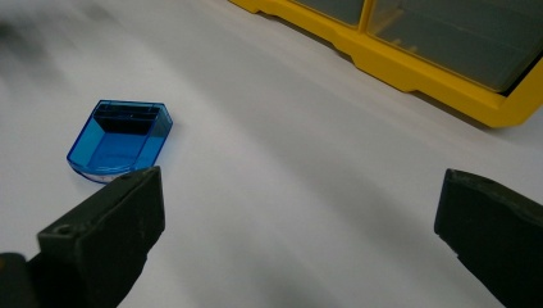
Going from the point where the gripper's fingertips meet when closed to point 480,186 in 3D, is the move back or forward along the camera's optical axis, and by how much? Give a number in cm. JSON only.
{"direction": "back", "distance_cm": 3.8}

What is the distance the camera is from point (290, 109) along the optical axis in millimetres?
223

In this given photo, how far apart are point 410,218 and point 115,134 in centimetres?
21.0

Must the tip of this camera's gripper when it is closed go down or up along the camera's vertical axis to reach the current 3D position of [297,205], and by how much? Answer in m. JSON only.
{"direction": "down", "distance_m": 0.026}

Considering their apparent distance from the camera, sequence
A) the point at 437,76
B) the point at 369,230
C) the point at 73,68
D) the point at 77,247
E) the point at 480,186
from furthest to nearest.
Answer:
the point at 73,68, the point at 437,76, the point at 369,230, the point at 480,186, the point at 77,247

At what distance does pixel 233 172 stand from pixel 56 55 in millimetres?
246

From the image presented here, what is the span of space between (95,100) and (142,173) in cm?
20.4

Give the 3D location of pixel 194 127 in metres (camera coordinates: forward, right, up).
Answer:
(0.217, -0.060, 0.020)

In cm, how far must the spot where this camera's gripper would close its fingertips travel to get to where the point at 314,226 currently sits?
6.7

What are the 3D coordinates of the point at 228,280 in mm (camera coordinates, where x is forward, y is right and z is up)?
(151, -23, -69)

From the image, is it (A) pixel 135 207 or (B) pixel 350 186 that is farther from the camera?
(B) pixel 350 186

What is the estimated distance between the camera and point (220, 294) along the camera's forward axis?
0.15 metres

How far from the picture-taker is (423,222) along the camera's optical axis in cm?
16.4

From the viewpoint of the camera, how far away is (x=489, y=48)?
17.9 cm

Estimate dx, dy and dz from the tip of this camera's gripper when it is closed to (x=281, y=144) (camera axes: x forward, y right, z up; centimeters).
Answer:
(9.1, -0.2, 1.3)

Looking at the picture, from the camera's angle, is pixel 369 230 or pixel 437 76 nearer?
pixel 369 230

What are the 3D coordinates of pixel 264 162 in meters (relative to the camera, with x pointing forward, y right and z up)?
(0.195, -0.005, -0.006)

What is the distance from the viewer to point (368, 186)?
18.0cm

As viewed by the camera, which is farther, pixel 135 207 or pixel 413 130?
pixel 413 130

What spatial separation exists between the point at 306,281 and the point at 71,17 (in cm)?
39.4

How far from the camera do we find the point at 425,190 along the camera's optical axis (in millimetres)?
176

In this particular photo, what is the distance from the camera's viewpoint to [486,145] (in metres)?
0.20

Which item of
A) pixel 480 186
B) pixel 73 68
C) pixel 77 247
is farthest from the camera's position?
pixel 73 68

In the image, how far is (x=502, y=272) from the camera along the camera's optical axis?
69mm

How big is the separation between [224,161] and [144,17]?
0.24 meters

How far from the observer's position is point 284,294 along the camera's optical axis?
0.477 ft
